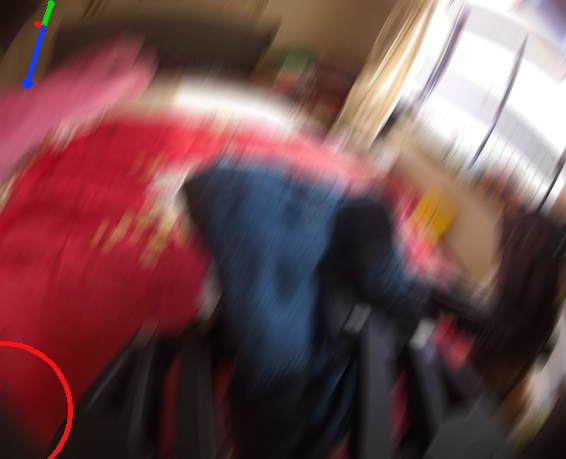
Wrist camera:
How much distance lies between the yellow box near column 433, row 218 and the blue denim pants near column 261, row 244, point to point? approx 154.9 centimetres
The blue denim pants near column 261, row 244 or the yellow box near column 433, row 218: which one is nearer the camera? The blue denim pants are in front.
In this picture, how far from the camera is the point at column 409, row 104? The camera is 160.6 centimetres from the point at column 409, row 104.
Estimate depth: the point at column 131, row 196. 24.0 centimetres from the camera.
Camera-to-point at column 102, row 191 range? It's about 22.0 centimetres away.
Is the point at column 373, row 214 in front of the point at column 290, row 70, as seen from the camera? yes
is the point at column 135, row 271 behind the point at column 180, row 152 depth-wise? no
